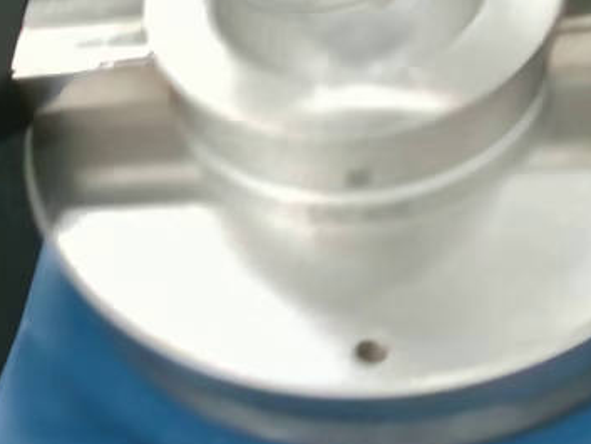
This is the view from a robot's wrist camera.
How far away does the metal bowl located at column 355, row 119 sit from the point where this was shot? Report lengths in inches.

6.8 inches.

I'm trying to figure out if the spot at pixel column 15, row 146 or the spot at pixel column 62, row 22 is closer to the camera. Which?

The spot at pixel column 62, row 22.

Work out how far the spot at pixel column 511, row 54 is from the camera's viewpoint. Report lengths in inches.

7.0 inches.

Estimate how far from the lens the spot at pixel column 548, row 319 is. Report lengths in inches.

7.0 inches.

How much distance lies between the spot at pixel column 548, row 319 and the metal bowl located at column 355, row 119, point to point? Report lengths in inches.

1.8 inches.

